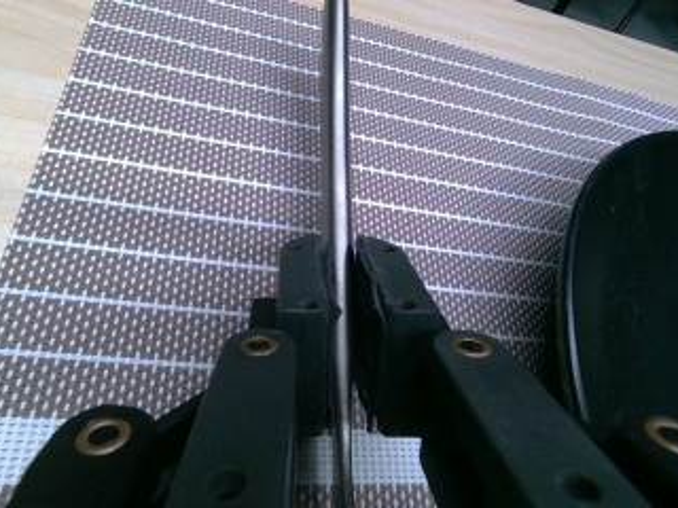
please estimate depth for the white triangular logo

I don't see a white triangular logo.

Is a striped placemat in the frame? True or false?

true

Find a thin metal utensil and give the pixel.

(335, 128)

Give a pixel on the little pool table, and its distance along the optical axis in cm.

This photo doesn't show any little pool table.

